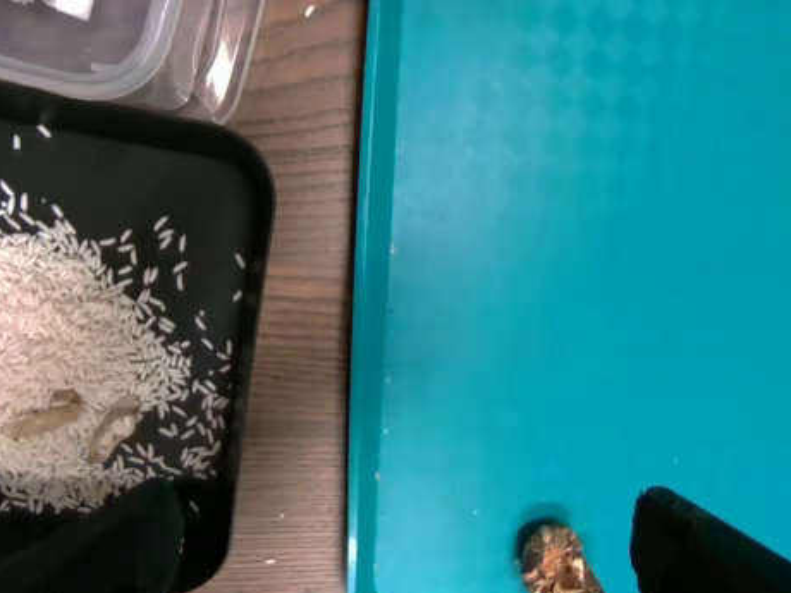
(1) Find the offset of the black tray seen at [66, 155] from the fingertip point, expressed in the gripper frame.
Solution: 0.136 metres left / 0.031 metres up / 0.154 metres forward
